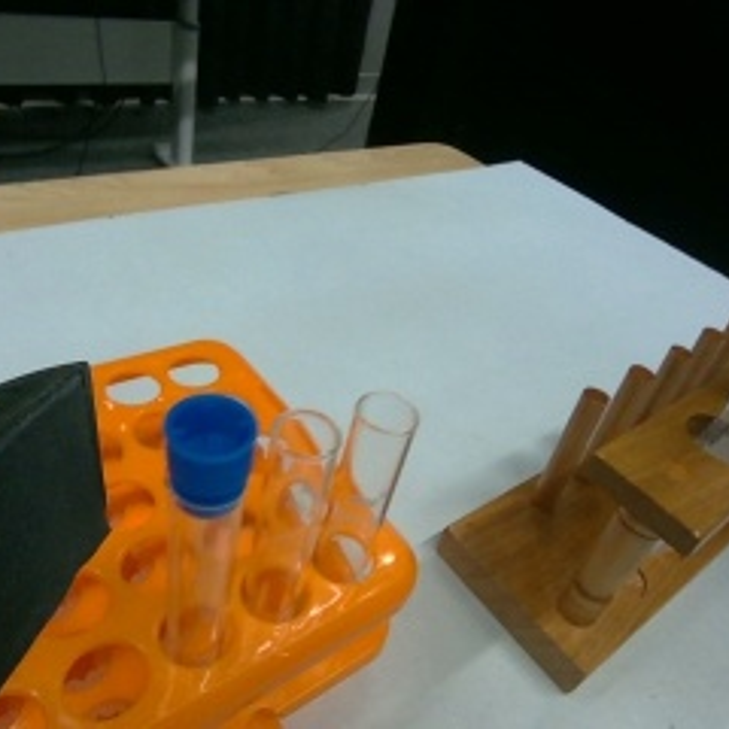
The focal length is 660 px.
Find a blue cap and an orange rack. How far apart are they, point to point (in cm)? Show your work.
Blue cap: at (214, 429), depth ≈ 11.8 cm
Orange rack: at (95, 675), depth ≈ 15.2 cm
Gap across the image ≈ 7.0 cm
Depth gap = 15.2 - 11.8 = 3.4 cm
Distance = sqrt(gap across the image^2 + depth gap^2) = sqrt(7.0^2 + 3.4^2) = 7.8 cm
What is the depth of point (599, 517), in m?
0.266
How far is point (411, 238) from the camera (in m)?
0.462
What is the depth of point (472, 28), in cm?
128.6
